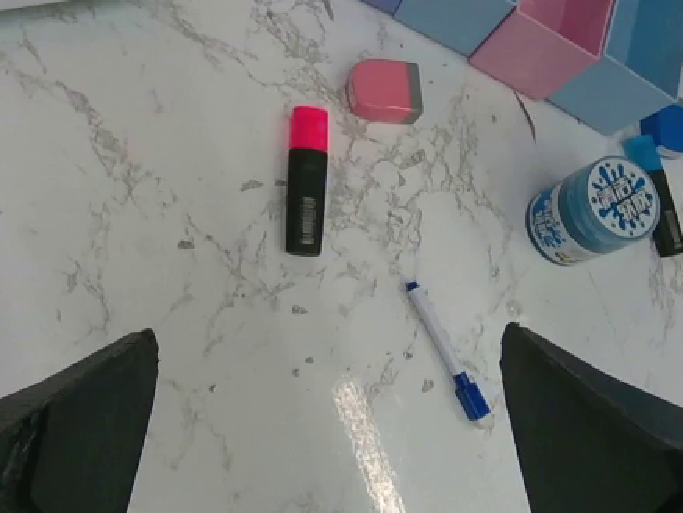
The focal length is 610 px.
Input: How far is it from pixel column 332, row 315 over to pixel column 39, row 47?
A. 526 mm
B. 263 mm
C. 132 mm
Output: B
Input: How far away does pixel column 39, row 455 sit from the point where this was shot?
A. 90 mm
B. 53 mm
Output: A
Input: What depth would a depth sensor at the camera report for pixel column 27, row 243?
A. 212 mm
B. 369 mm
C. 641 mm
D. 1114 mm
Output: B
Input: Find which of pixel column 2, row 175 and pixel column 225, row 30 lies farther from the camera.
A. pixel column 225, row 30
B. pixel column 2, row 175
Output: A
